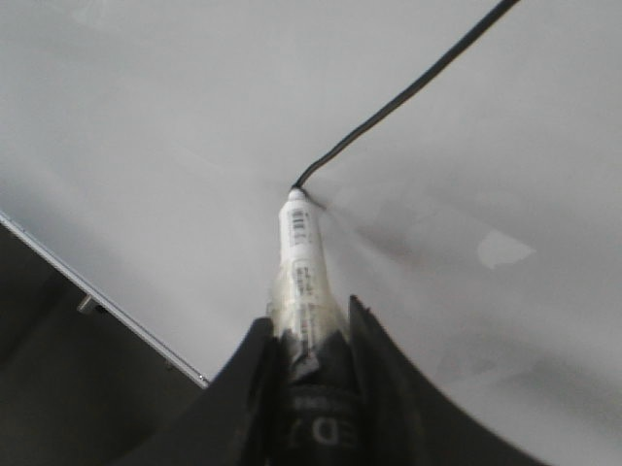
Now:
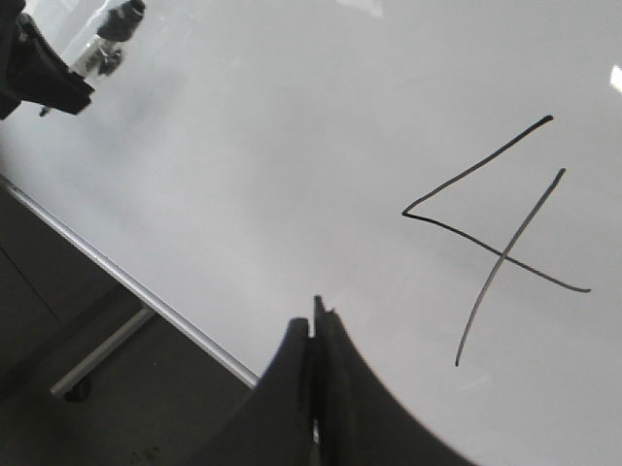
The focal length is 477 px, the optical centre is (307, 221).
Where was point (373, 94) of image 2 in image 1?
out of view
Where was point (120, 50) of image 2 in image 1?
out of view
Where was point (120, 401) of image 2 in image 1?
hidden
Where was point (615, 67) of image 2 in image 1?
out of view
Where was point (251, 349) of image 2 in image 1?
[172, 336]
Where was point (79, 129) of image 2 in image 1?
out of view
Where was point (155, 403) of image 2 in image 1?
hidden
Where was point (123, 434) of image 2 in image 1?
hidden
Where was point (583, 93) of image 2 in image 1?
out of view
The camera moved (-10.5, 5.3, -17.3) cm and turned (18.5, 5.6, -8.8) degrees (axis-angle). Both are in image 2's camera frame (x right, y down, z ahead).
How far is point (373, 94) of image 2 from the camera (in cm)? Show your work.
Match in image 1: out of view, so can't triangulate
Depth by eye ≈ 36.9 cm
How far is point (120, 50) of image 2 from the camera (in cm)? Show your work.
Match in image 1: out of view, so can't triangulate
Depth by eye ≈ 51.0 cm
